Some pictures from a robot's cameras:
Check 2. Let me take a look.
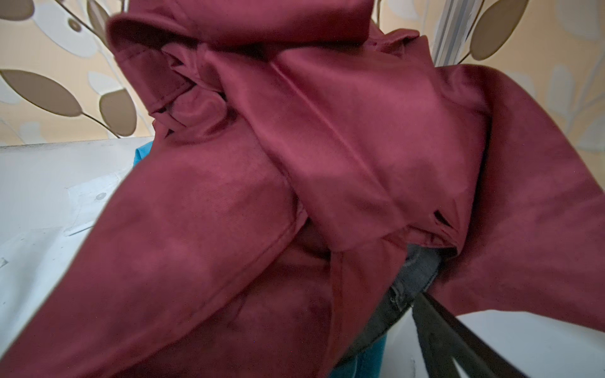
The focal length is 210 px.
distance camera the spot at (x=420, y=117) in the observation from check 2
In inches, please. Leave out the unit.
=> 3.3
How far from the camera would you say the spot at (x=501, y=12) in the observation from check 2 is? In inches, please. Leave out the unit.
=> 12.1
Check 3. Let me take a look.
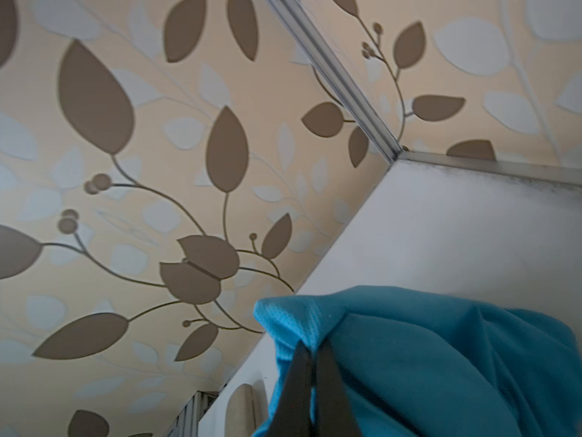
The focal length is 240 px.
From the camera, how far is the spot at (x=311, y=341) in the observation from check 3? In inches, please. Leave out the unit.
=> 3.3
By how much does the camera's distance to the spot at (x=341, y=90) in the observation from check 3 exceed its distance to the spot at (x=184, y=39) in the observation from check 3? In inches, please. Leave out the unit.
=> 3.2
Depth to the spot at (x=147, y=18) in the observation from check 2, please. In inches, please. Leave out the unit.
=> 3.2
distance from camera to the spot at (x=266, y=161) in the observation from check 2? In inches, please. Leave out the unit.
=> 3.3
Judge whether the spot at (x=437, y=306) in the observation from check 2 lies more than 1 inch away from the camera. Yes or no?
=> Yes.
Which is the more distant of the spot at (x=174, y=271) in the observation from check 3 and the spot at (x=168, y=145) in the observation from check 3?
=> spot at (x=174, y=271) in the observation from check 3
